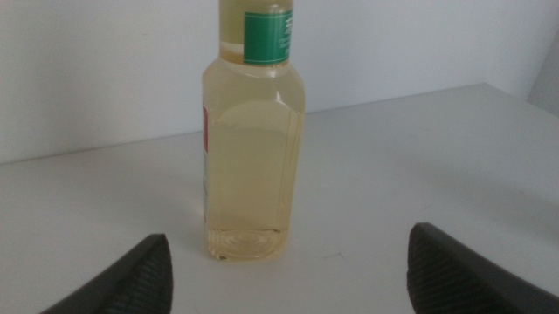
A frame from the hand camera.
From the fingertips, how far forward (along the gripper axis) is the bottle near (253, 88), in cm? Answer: 13.1
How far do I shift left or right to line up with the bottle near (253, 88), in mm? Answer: left: 19
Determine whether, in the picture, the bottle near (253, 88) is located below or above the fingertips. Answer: above
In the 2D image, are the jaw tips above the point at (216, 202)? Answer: no
